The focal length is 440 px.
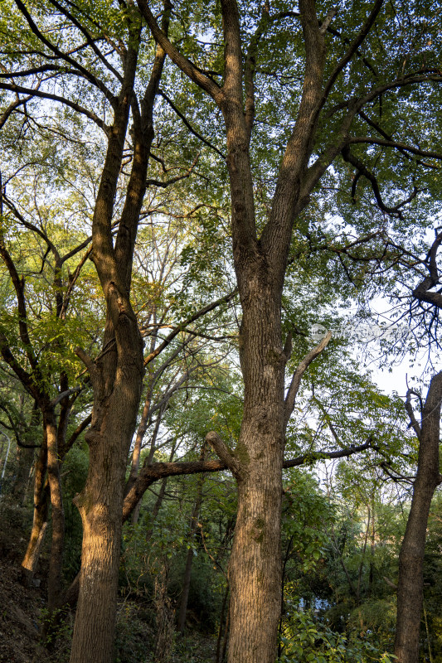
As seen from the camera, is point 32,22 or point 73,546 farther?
point 73,546

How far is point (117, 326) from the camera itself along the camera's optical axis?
14.8ft

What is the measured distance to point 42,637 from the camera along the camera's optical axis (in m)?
6.45

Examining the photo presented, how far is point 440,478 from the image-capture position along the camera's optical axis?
679 cm

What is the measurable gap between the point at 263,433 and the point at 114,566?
1.98 m

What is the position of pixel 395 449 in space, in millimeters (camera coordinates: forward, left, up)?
(6527, -2583, -1744)

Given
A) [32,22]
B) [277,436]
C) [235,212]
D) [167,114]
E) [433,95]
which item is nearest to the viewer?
[277,436]

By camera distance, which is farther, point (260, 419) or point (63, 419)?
point (63, 419)

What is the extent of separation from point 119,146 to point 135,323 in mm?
2381

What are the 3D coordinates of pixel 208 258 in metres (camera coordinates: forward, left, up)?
(7.06, 0.20, 1.17)

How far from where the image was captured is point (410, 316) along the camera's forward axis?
259 inches

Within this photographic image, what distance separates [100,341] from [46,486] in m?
3.25

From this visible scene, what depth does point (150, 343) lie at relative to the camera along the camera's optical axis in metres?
14.6

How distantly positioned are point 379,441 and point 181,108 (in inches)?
268

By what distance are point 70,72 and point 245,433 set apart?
539 cm

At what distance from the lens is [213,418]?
1075 centimetres

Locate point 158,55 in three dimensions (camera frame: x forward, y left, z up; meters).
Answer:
(6.01, 0.85, 3.75)

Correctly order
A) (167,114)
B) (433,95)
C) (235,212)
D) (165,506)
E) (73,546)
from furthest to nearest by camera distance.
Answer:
1. (165,506)
2. (73,546)
3. (167,114)
4. (433,95)
5. (235,212)

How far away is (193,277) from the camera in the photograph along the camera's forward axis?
22.4ft

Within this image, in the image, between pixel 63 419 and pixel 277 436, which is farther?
pixel 63 419

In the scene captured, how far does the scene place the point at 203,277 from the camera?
7.55 metres

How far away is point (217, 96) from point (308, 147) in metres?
1.02

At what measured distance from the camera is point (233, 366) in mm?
15250
